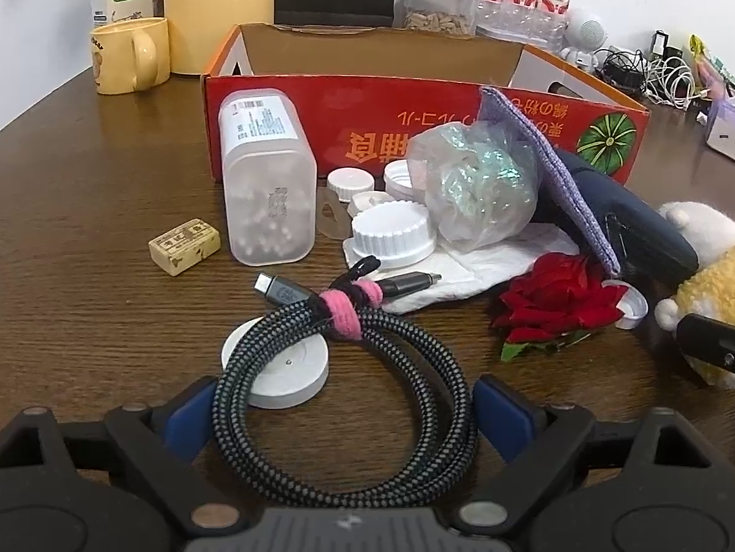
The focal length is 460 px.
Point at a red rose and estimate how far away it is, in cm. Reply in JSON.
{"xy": [556, 301], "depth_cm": 17.4}
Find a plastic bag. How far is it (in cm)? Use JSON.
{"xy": [477, 191], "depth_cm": 19.0}
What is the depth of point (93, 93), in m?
0.46
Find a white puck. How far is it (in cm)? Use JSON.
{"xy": [280, 362], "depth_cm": 16.7}
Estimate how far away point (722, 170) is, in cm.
43.8
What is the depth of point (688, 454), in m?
0.07
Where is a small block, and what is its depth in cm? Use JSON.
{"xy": [184, 246], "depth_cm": 21.5}
